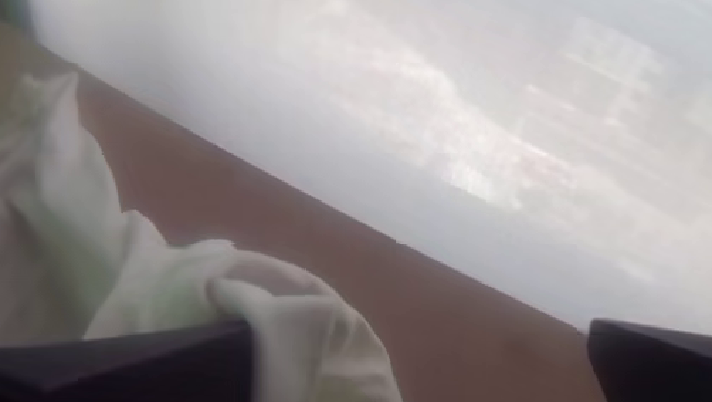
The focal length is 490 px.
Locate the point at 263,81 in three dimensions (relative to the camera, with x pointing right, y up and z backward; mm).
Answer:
(-135, 167, -673)

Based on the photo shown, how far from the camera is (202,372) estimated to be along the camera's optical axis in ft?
0.255

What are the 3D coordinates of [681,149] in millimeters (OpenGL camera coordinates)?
(312, 52, -395)

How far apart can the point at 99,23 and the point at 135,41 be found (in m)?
0.133

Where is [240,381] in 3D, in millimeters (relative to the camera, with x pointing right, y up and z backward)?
(-24, -36, -93)

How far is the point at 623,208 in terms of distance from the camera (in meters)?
0.475

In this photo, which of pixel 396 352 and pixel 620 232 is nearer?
pixel 396 352

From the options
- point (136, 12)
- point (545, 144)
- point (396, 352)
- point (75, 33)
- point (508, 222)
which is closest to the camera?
point (396, 352)

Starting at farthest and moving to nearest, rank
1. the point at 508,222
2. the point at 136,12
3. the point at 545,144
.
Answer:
the point at 136,12, the point at 508,222, the point at 545,144

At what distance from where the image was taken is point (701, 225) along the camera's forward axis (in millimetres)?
428

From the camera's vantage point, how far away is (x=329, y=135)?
26.28 inches

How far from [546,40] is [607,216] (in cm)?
21.6

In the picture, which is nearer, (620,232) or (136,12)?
(620,232)

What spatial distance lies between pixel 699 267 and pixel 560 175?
0.205 m

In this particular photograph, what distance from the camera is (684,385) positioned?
61 mm

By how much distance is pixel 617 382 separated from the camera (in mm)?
86

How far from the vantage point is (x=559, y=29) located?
0.399 metres

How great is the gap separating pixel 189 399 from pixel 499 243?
58.6cm

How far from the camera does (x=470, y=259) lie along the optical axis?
66.7cm

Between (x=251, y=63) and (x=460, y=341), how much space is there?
1.607 feet

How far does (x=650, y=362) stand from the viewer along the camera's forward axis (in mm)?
73

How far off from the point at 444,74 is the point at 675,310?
1.371ft

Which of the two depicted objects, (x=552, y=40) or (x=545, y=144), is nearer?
(x=552, y=40)
